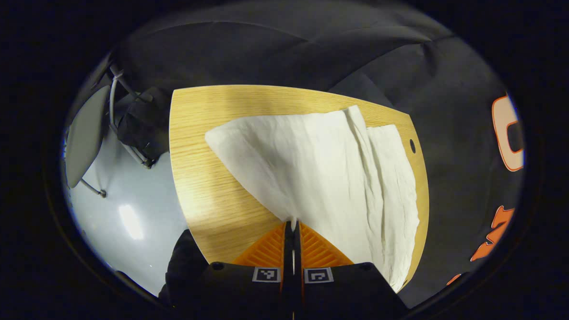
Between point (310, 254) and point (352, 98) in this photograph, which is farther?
point (352, 98)

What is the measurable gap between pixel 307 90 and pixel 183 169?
20.6 centimetres

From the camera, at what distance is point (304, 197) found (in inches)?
6.52

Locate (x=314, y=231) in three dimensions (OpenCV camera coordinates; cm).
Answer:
(2.6, 7.2, 12.0)

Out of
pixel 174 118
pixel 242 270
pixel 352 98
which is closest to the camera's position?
pixel 242 270

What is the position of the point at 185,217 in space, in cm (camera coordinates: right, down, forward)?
(-9.6, 6.1, 11.5)

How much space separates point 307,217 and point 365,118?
10.00 inches

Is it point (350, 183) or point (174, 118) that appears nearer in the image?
point (174, 118)

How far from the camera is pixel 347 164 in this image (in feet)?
0.665

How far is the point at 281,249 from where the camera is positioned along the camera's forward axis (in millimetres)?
93

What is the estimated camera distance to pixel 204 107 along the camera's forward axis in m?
0.140

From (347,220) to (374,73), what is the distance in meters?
0.599

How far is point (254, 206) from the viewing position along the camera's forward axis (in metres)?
0.148

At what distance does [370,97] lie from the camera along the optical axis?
20.88 inches

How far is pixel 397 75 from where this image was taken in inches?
14.87

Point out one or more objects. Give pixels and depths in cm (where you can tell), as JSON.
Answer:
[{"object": "pale floor", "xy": [130, 214]}, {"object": "light wooden table", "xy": [211, 209], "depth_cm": 12.8}, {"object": "dark bag", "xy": [145, 122]}, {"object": "grey chair", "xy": [86, 136]}]

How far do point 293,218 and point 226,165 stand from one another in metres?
0.092

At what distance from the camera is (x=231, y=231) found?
5.18 inches
